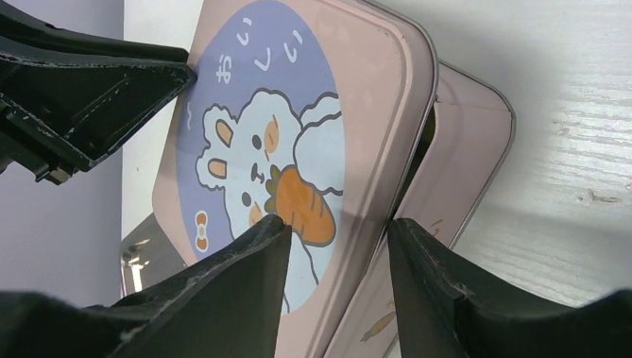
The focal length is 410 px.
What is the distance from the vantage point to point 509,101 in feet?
0.558

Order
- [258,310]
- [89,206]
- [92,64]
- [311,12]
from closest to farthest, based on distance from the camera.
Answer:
[258,310] → [311,12] → [92,64] → [89,206]

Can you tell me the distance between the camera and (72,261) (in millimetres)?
619

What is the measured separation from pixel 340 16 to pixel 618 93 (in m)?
0.106

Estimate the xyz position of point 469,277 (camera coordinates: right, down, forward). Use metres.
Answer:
(0.032, 0.021, 0.084)

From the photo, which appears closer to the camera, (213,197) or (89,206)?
(213,197)

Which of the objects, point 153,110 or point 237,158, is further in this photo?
point 153,110

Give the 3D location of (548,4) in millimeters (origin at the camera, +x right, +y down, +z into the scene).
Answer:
(93, -70, 156)

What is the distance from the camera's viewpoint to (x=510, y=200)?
0.564 feet

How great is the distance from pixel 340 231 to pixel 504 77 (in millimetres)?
98

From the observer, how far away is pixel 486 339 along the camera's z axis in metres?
0.049

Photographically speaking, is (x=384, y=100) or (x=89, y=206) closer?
(x=384, y=100)

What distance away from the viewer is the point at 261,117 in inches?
7.85

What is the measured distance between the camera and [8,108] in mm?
223

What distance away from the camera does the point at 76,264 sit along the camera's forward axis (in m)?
0.623

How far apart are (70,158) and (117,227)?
448mm

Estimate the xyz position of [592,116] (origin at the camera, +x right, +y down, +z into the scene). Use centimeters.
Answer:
(10.4, -2.3, 14.6)

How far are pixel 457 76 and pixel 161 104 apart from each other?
6.92 inches

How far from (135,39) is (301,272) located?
0.463 metres

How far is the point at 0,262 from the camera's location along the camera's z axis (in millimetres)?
563

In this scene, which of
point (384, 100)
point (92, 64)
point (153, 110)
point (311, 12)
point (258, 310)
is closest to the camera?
point (258, 310)

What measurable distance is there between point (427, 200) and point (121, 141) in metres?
0.190

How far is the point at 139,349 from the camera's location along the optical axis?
0.050 metres
